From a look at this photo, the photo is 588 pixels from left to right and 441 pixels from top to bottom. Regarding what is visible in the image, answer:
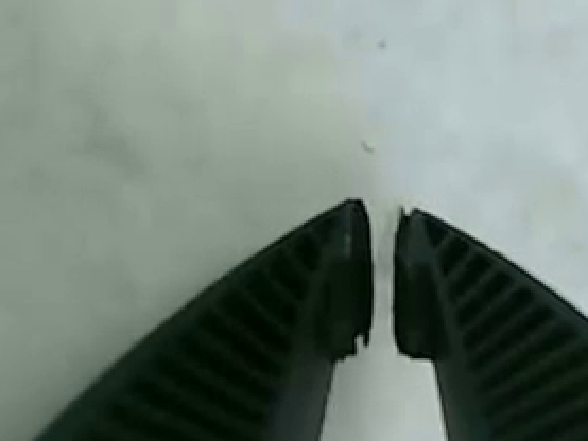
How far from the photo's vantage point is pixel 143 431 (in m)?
0.100

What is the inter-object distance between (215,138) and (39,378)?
0.041 metres

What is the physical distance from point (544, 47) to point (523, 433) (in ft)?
0.239

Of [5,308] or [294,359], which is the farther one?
[5,308]

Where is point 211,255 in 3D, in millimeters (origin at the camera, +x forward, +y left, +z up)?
(148, 12, -5)

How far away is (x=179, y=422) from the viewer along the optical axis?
9.9 centimetres

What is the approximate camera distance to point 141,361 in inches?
4.26

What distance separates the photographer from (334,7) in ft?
0.485

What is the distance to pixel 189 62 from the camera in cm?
14.9

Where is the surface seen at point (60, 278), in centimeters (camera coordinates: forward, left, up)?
(14.7, 3.3, -0.8)

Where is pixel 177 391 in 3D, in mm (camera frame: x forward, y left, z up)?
(103, 11, -17)

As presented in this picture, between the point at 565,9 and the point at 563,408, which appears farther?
the point at 565,9

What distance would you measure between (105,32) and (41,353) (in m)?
0.047

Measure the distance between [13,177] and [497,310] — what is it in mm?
75

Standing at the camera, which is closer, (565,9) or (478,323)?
(478,323)

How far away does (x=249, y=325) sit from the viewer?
116mm

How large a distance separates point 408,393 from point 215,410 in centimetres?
5.2

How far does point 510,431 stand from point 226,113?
0.073 meters

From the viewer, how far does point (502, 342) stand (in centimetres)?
10.7

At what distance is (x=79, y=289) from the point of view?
0.147m

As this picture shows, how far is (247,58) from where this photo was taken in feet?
0.488
